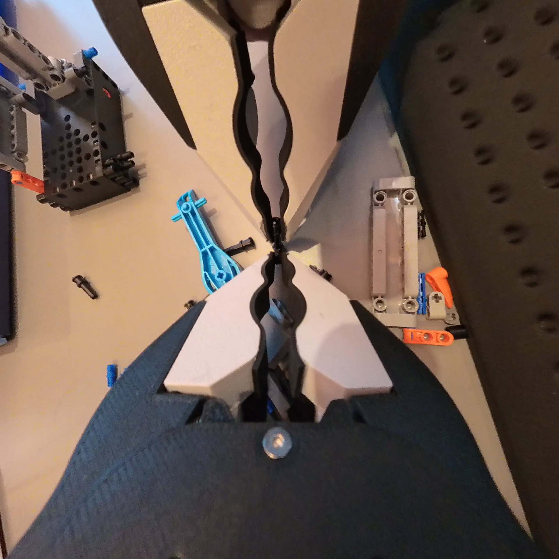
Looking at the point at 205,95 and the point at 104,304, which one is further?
the point at 104,304

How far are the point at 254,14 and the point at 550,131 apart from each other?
148mm

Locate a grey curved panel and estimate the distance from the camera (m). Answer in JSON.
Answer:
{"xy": [393, 254], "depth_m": 0.141}

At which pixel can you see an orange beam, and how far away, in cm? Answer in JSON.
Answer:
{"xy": [428, 336], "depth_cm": 13.3}

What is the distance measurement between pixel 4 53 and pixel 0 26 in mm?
18

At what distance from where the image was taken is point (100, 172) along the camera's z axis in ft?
0.566

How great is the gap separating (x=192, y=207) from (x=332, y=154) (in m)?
0.103

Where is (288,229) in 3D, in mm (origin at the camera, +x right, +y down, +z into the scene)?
(5, -28, 133)

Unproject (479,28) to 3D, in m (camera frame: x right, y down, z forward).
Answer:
(0.109, -0.137, 0.128)

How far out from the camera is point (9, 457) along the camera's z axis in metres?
0.189

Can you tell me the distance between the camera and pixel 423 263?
139mm

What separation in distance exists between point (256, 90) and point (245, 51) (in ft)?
0.379

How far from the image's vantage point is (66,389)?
0.185m

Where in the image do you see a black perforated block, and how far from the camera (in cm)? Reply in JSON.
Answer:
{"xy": [81, 142], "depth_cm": 18.0}

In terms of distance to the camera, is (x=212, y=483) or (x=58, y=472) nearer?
(x=212, y=483)

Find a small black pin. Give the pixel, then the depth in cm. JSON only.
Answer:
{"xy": [276, 231], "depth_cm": 14.0}

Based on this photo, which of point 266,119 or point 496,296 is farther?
point 266,119

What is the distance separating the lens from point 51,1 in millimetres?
248

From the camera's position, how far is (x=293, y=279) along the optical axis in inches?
4.20

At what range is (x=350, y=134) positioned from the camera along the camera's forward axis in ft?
0.520

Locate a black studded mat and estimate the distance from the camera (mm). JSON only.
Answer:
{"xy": [499, 211], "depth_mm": 117}

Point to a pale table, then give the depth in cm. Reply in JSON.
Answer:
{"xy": [90, 332], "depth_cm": 18.6}

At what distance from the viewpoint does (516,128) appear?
11.9cm
